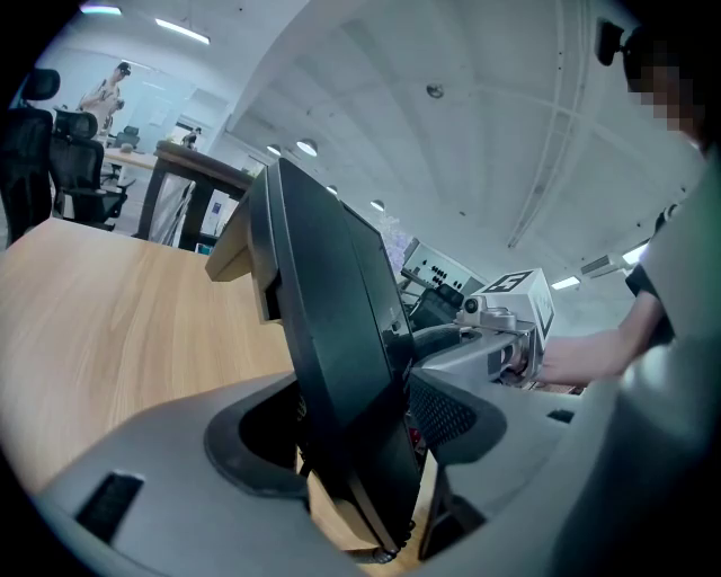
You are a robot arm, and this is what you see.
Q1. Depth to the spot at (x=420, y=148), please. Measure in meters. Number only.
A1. 2.931

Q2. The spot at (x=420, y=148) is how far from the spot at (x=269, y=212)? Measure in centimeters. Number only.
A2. 435.0

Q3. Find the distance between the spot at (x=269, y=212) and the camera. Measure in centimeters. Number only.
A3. 8.2

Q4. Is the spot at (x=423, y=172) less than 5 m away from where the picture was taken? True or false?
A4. true

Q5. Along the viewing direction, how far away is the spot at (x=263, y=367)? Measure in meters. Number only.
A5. 0.257

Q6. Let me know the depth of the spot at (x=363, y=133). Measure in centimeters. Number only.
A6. 311.3

